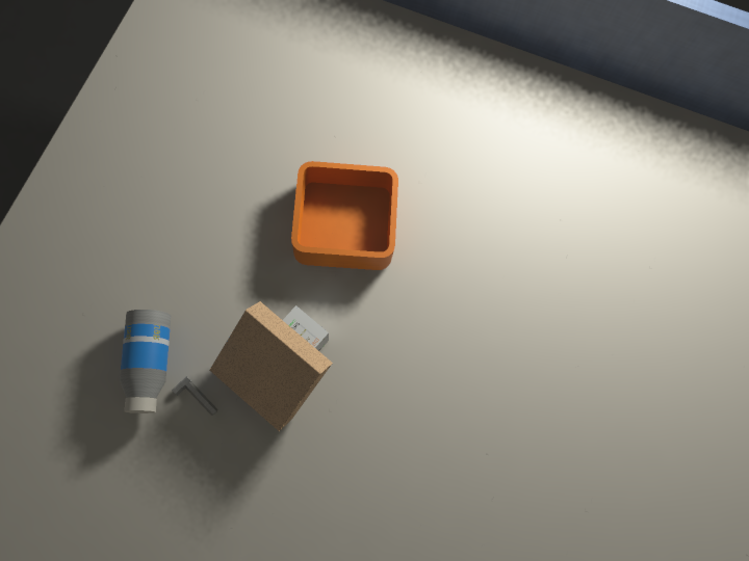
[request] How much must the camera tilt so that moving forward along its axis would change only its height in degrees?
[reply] 17 deg
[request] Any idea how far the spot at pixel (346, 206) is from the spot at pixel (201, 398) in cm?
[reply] 26.6 centimeters
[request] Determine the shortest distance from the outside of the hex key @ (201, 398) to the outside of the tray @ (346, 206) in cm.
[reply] 17.2 centimeters
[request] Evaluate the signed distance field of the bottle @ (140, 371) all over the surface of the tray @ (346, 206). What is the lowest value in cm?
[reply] 14.6 centimeters
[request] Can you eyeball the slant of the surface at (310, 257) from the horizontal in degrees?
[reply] 89 deg
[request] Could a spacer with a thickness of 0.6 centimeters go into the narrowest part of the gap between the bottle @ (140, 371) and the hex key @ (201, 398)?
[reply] yes
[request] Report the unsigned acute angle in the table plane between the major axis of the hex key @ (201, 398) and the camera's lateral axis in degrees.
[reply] 45 deg
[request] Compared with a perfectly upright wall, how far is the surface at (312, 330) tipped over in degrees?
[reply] 90 deg
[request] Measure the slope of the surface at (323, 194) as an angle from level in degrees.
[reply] 0 deg
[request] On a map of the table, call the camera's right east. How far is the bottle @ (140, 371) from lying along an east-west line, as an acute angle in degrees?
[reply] 89 deg
